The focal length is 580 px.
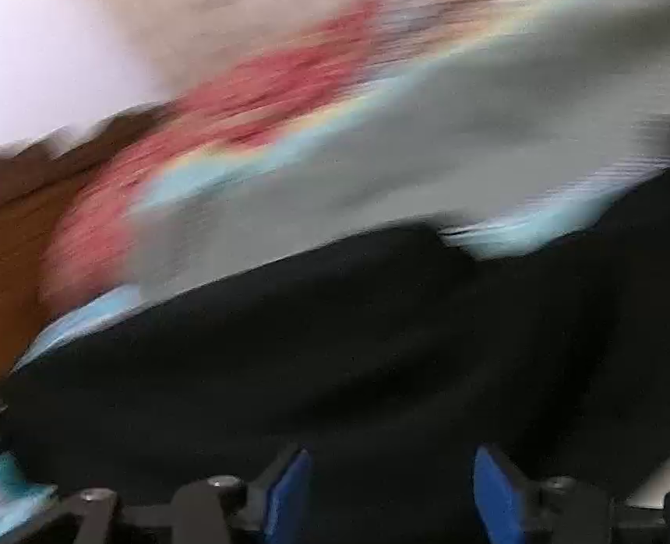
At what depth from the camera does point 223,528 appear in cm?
7.9

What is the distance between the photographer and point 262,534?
88 millimetres

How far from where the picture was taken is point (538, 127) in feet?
1.638

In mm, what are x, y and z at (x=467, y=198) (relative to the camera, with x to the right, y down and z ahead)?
(128, -73, 559)

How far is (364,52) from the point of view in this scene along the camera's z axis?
0.975m

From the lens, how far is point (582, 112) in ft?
1.531

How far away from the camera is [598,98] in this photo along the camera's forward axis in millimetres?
453

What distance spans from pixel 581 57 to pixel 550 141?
8.4cm

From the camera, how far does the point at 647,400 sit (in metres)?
0.220

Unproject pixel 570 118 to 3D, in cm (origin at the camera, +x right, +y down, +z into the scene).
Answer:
(20.2, -14.0, 47.6)

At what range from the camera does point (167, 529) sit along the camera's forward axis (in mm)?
85

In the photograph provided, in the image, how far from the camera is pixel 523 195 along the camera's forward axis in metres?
0.513

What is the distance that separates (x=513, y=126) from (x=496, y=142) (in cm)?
2.5

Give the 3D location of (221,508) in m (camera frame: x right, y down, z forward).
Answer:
(-0.019, 0.037, 0.087)
